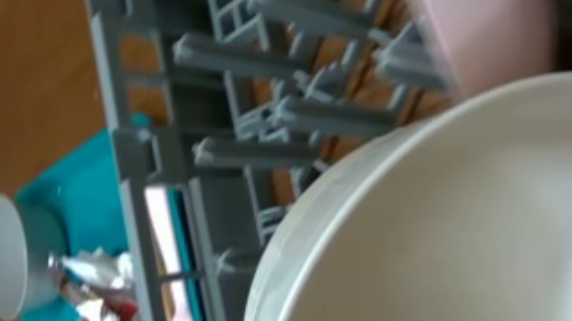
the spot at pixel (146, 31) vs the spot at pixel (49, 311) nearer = spot at pixel (146, 31)
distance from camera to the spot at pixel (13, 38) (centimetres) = 64.2
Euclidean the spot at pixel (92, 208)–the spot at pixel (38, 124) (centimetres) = 14.3
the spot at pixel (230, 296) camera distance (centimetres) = 31.9
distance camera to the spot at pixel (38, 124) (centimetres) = 59.8
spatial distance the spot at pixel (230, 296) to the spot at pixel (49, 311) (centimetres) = 33.4
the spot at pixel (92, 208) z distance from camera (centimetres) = 51.4
